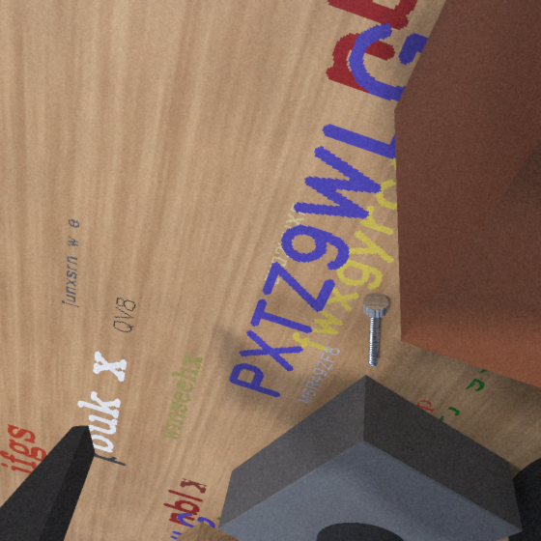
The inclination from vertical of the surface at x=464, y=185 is 0 deg.
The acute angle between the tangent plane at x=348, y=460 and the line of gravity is 90 deg.
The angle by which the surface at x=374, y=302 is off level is 90 deg.
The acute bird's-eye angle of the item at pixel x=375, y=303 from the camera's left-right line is 85 deg.
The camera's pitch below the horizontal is 50 deg.
